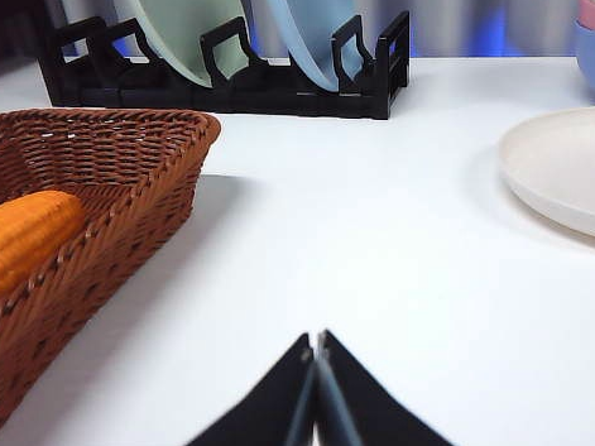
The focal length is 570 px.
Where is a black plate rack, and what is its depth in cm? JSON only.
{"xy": [100, 77], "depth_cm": 66.0}
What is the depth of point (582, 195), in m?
0.400
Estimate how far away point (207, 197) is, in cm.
45.0
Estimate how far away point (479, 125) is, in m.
0.538
